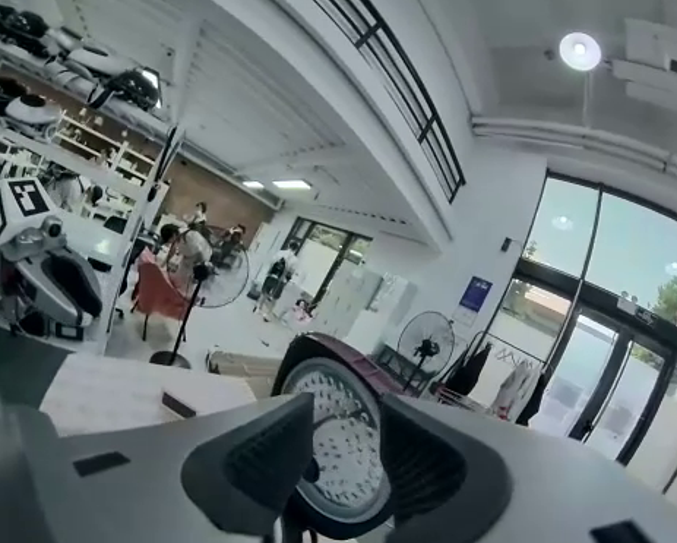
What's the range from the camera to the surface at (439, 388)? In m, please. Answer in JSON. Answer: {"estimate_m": 2.14}
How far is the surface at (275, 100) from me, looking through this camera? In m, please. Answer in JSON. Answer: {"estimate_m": 2.09}
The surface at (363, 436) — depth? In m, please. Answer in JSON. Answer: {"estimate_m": 0.22}
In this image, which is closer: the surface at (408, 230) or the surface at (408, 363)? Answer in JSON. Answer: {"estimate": "surface at (408, 363)"}
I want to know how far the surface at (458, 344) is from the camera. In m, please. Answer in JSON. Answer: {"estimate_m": 2.59}
